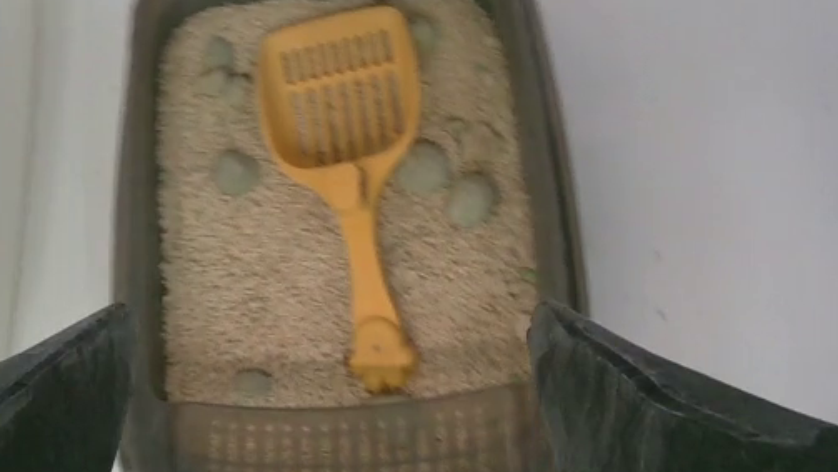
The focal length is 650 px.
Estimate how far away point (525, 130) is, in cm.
38.1
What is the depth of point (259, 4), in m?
0.435
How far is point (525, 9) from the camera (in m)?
0.388
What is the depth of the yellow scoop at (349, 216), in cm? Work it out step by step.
Physical size ≈ 24.0 cm
Opposite edges: (332, 15), (364, 383)
Size in the image = √((364 - 332)² + (383 - 15)²) = 369 px
Distance from the camera = focal length × physical size / size in the image = 650 × 24.0 / 369 = 42.3 cm
